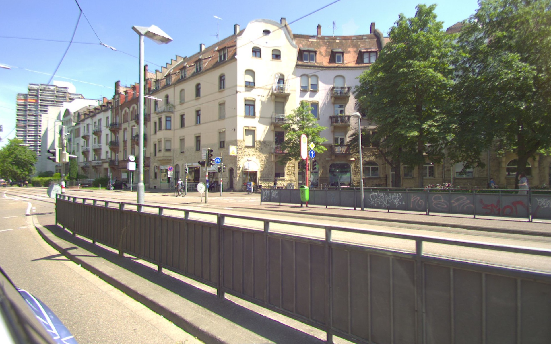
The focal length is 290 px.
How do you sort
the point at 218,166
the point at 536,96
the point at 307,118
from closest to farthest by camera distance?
the point at 536,96 < the point at 218,166 < the point at 307,118

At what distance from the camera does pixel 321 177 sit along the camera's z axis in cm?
3496

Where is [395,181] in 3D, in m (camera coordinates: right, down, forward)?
(13.66, 1.08, 31.35)

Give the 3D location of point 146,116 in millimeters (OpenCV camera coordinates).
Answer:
(-20811, -8847, 47725)

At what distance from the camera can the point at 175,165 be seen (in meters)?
41.3

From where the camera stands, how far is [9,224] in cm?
1152

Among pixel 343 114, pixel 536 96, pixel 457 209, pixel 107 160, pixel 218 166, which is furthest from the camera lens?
pixel 107 160

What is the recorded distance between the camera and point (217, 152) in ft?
115

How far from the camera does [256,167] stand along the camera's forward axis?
3346 cm

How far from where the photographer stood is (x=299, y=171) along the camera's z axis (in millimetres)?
37721

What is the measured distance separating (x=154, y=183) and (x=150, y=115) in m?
11.0

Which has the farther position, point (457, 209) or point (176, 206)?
point (176, 206)

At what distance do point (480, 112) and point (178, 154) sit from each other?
34.8 metres

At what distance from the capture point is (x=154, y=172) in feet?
151

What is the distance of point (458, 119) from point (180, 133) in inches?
1316

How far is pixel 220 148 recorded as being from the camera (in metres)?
35.3

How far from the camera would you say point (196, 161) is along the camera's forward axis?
37.7m

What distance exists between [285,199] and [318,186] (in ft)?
67.9

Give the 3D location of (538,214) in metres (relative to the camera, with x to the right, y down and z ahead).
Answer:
(8.01, 1.26, 8.56)

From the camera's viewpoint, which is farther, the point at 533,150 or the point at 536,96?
the point at 533,150

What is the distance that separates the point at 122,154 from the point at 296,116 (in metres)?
36.7

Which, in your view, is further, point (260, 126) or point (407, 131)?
point (260, 126)

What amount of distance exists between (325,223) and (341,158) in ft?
84.0
